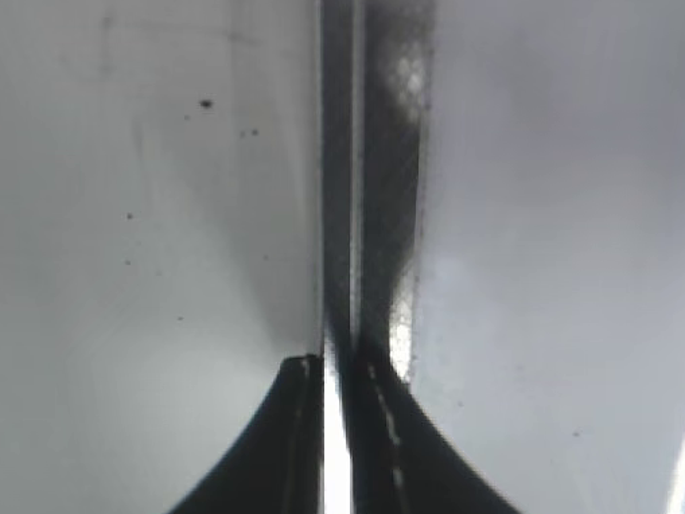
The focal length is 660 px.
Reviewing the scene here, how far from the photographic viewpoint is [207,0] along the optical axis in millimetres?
91

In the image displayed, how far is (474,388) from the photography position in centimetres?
12.2

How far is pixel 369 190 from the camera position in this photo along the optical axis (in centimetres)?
10.3

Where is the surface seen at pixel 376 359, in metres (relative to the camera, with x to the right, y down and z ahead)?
(0.006, 0.018, 0.115)

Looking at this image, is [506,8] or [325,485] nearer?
[506,8]

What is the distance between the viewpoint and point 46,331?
0.383ft

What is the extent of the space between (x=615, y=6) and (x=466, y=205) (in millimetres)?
35

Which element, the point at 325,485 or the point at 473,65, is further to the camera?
the point at 325,485

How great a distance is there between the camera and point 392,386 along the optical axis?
0.104 metres

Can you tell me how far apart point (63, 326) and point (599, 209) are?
0.093 metres

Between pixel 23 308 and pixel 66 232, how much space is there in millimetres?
18

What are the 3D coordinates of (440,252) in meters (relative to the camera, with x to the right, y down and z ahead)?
(0.016, -0.001, 0.109)

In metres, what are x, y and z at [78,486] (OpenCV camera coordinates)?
(-0.052, 0.045, 0.131)

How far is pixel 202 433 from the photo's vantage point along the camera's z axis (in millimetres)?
128

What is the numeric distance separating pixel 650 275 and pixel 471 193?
35mm

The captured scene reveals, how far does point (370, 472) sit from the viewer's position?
89 millimetres

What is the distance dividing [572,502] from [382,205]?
0.078 metres

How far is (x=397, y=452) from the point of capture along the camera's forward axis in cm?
8.6

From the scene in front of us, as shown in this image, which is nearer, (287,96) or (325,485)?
(287,96)

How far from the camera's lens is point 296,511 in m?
0.074
